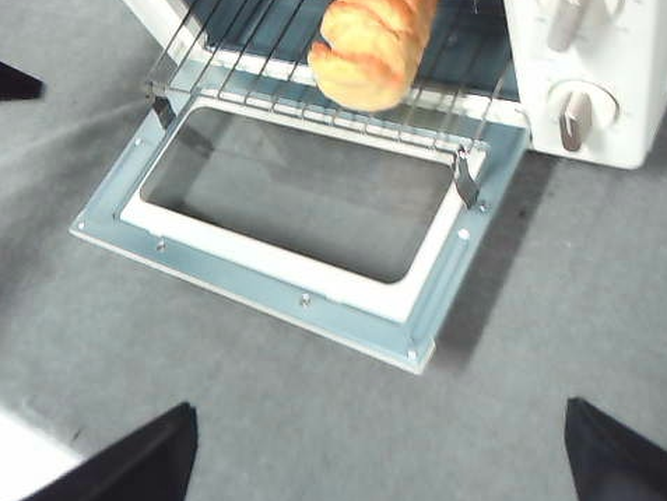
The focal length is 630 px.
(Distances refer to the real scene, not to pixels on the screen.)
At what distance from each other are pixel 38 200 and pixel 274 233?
23.8cm

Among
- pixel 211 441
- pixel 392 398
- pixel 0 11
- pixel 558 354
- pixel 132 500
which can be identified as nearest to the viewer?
pixel 132 500

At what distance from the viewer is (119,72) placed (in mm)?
609

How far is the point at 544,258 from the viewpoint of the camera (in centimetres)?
37.8

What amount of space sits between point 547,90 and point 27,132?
49.1 cm

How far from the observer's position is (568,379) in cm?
34.2

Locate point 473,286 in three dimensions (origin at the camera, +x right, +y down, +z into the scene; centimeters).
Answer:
(8.7, 2.2, 38.7)

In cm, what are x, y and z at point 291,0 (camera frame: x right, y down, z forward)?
(-3.1, -18.6, 48.2)

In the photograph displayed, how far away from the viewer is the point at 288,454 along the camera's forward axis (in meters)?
0.382

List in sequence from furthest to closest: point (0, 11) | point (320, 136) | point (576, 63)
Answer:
point (0, 11), point (320, 136), point (576, 63)

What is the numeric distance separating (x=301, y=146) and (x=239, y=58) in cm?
8.1

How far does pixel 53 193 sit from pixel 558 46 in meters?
0.450

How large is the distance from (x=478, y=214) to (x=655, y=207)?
0.107 meters

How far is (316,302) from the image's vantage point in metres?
0.378

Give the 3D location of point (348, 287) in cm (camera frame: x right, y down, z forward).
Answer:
(0.9, 2.2, 37.4)

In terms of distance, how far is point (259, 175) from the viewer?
0.492m

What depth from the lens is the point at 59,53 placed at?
654 millimetres

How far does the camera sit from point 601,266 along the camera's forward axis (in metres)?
0.362

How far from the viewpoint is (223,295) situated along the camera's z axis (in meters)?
0.458

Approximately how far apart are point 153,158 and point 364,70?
237 mm

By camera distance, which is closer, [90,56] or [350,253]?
[350,253]

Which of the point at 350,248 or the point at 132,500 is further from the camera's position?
the point at 350,248

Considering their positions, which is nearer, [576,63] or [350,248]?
[576,63]
